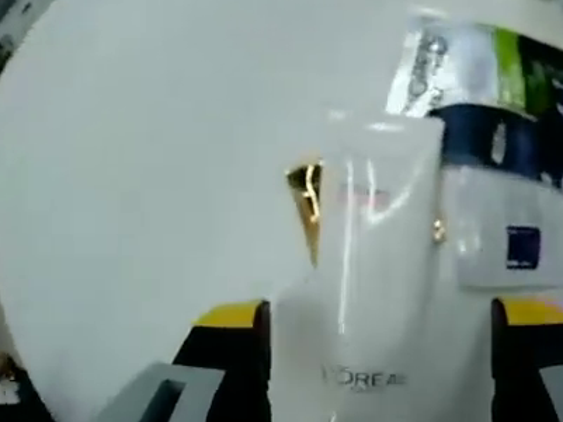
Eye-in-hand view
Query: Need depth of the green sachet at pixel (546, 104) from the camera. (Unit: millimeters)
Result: 117 millimeters
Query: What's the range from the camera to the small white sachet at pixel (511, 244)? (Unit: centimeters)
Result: 11.4 centimeters
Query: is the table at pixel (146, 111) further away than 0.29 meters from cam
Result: Nope
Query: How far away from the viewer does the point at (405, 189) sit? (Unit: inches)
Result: 5.1 inches
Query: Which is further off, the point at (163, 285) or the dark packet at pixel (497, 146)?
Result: The point at (163, 285)
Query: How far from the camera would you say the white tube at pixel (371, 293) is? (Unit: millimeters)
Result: 131 millimeters
